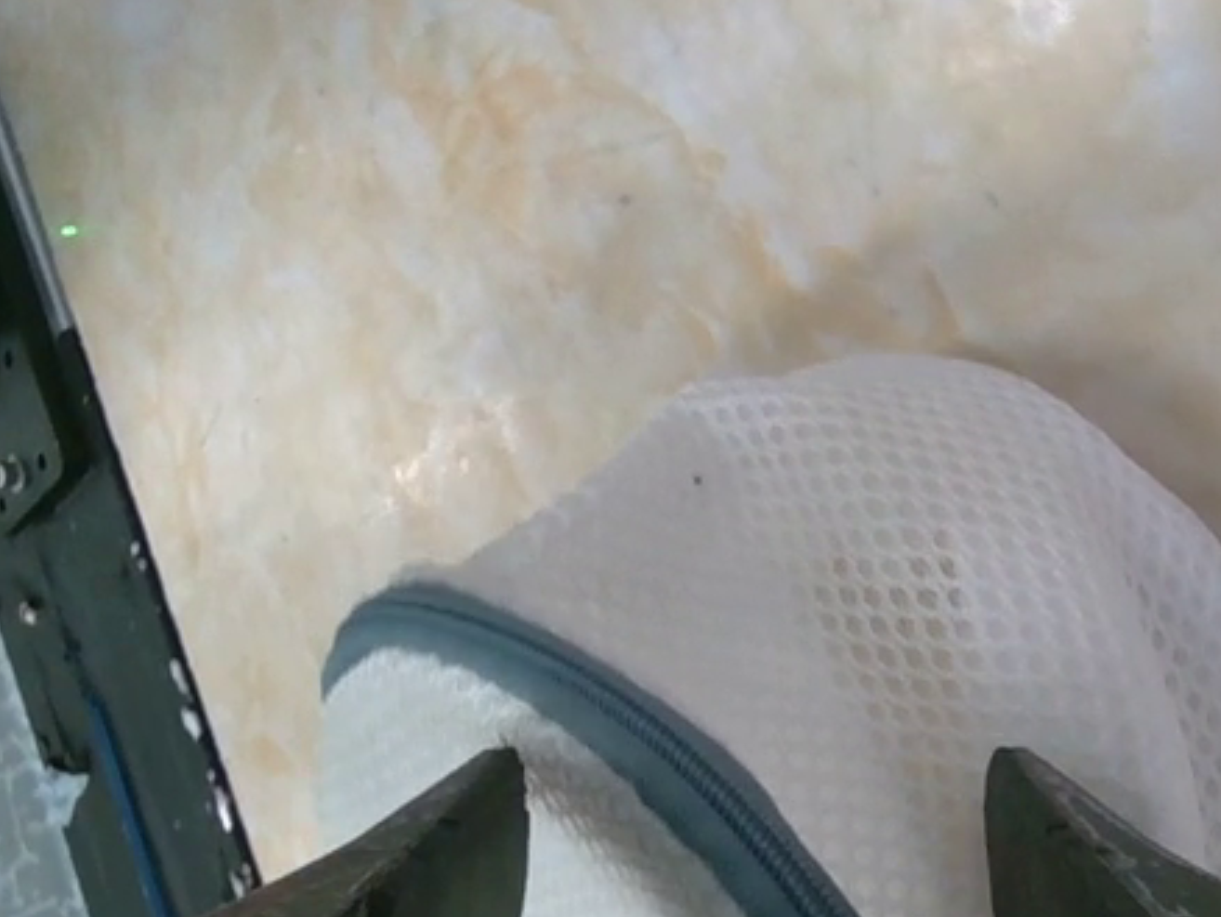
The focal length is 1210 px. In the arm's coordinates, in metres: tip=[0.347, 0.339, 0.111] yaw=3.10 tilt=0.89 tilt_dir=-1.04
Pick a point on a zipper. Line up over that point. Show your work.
Zipper: pixel (427, 620)
Spot straight below the gripper: (754, 773)
Offset right in the image ≈ -0.044 m
Offset up in the image ≈ 0.016 m
Image right, in the arm's axes = (cos(yaw), sin(yaw)) = (cos(3.10), sin(3.10)) = (-0.999, 0.042)
Image up, in the arm's axes = (-sin(yaw), cos(yaw)) = (-0.042, -0.999)
Move = offset right · image right + offset up · image up = -0.044 · (-0.999, 0.042) + 0.016 · (-0.042, -0.999) = (0.043, -0.018) m
New position = tip + move = (0.347, 0.339) + (0.043, -0.018) = (0.390, 0.321) m
Length of the move = √(0.043² + (-0.018)²) = 0.047 m
Lined up before the move (within 0.02 m)? 0.047 ≥ 0.02, so no
